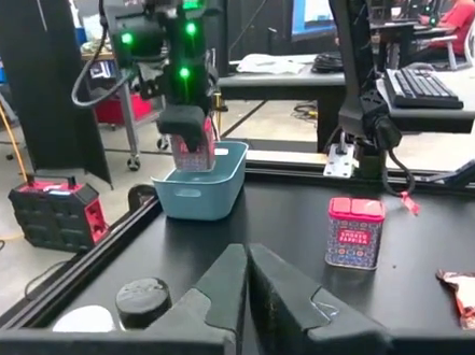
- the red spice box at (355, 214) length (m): 0.088
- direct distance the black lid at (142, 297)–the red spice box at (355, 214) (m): 0.277
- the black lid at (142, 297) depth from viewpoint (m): 0.278
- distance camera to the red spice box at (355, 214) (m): 0.423
